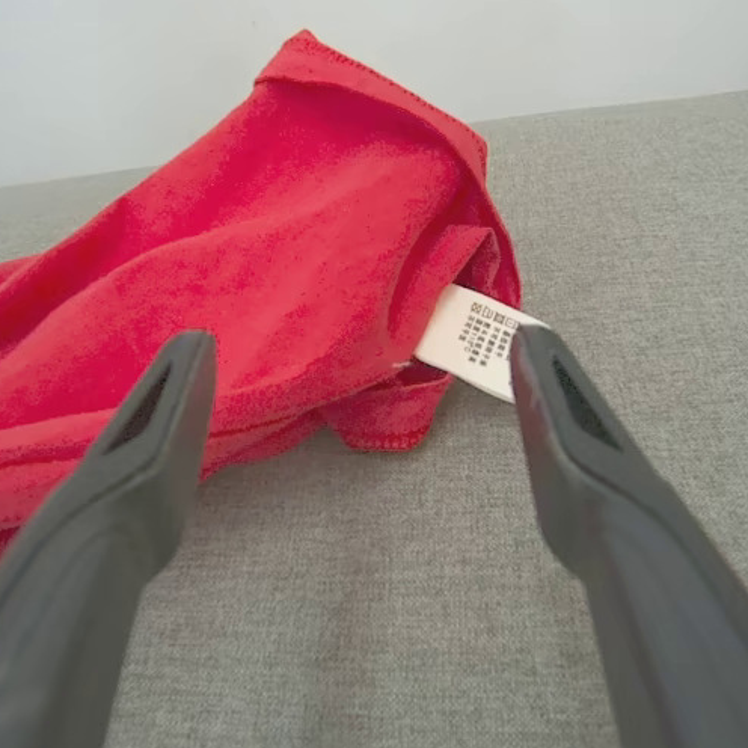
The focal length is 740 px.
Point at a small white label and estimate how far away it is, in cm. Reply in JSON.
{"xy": [471, 324], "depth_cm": 19.4}
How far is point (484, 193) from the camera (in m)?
0.206
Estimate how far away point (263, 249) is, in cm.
19.5
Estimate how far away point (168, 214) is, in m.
0.232
